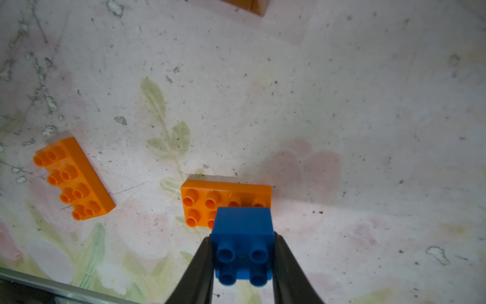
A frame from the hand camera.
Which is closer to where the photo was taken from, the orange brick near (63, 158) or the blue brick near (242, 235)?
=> The blue brick
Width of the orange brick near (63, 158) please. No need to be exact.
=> 3 centimetres
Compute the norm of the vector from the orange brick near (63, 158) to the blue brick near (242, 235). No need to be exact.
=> 15 centimetres
